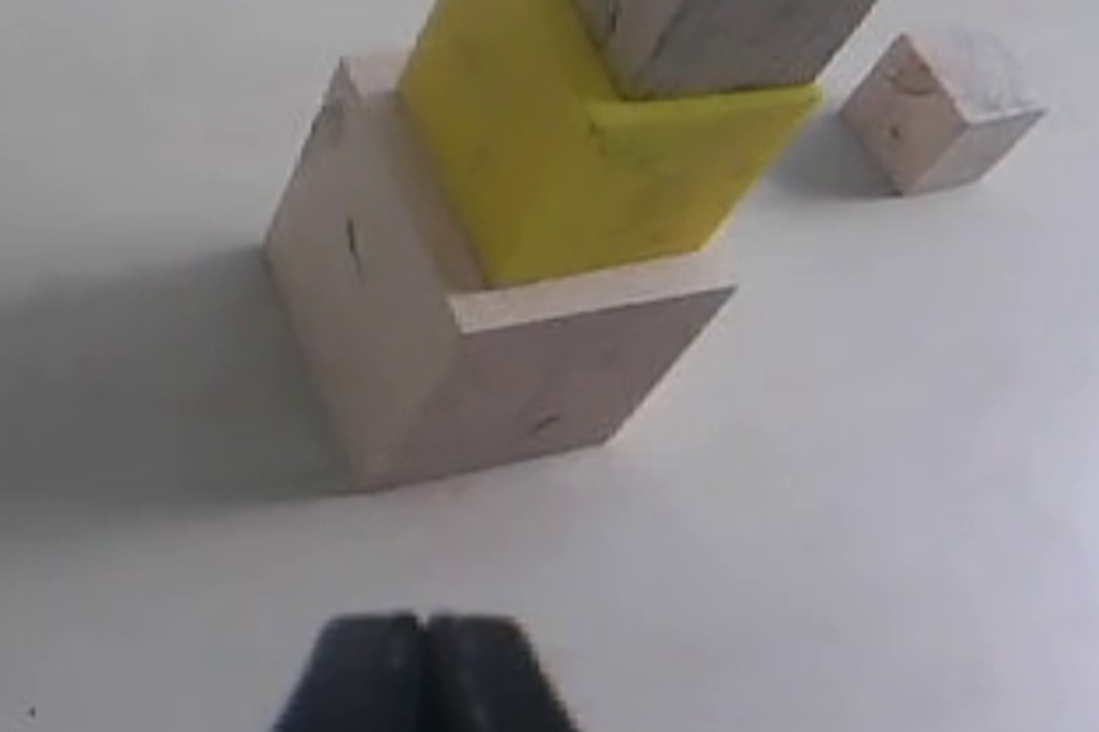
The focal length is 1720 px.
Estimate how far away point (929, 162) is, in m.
0.559
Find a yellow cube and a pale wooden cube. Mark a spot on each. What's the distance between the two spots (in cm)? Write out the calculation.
Yellow cube: at (572, 173), depth ≈ 36.0 cm
Pale wooden cube: at (446, 373), depth ≈ 39.6 cm
Offset in the image plane ≈ 5.1 cm
Depth offset = 39.6 - 36.0 = 3.6 cm
Total distance = sqrt(offset in the image plane^2 + depth offset^2) = sqrt(5.1^2 + 3.6^2) = 6.2 cm
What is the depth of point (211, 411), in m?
0.442
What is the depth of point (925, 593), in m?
0.482
